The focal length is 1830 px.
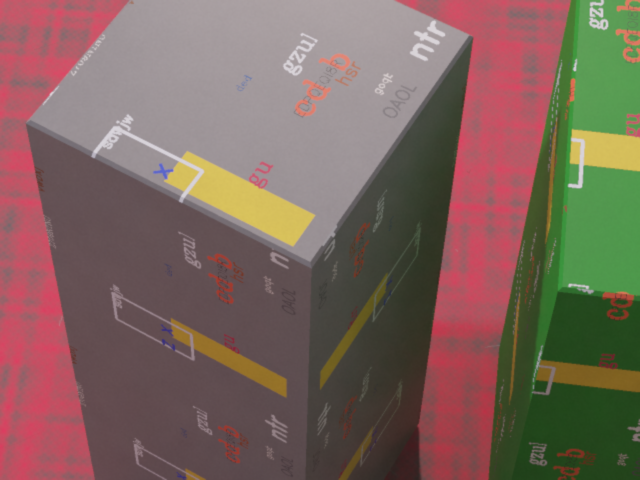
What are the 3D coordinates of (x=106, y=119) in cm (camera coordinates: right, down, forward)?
(-4.6, -2.6, 39.1)

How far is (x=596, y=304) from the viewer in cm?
37.8

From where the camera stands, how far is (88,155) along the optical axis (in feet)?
1.271

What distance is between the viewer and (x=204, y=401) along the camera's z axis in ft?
1.486

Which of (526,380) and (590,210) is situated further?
(526,380)

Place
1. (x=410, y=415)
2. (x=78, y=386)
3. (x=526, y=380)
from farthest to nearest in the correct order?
(x=410, y=415) → (x=78, y=386) → (x=526, y=380)

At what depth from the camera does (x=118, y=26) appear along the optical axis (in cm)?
40.5

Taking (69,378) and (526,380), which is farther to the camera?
(69,378)

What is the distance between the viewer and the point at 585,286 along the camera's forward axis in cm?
37.6

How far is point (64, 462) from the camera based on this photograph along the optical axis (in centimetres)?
55.5

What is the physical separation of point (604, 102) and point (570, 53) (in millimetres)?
21

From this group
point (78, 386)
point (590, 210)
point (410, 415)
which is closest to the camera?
point (590, 210)

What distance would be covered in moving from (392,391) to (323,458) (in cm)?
4.7

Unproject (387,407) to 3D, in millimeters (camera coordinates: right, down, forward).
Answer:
(19, 47, 508)

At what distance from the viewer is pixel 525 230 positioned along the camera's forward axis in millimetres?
511

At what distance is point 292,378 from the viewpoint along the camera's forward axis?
0.416 meters

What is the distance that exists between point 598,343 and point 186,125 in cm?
10.0

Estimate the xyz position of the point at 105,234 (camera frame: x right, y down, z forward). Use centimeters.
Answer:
(-4.8, -0.1, 41.2)

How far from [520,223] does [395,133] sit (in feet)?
0.727

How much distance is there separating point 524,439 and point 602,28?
0.322ft

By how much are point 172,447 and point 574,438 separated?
115 mm

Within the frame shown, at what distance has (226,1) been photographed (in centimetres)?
41.0

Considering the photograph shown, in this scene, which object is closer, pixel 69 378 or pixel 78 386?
pixel 78 386
